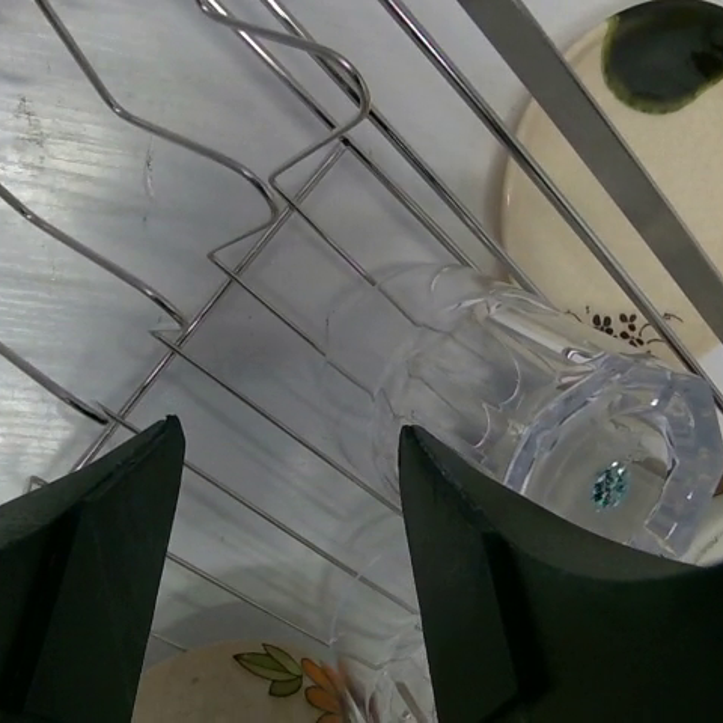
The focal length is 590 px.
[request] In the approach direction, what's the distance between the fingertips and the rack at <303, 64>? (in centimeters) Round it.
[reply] Estimated 13 cm.
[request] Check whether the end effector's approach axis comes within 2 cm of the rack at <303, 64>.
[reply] No
